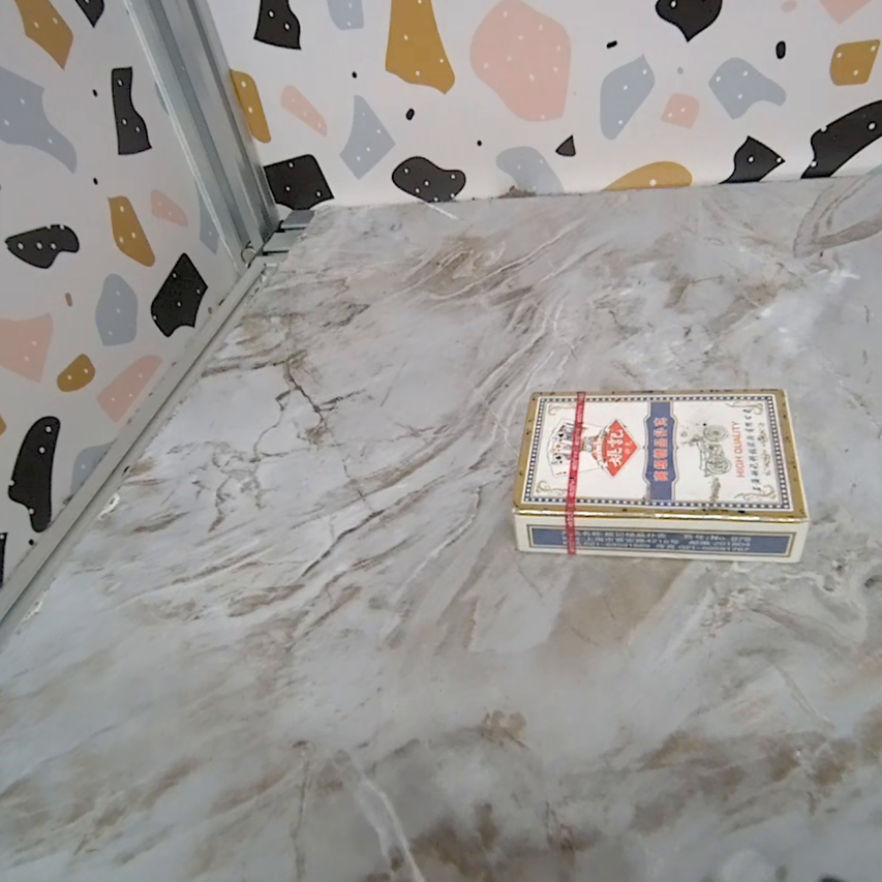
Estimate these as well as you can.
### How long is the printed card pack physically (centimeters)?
8.6 centimetres

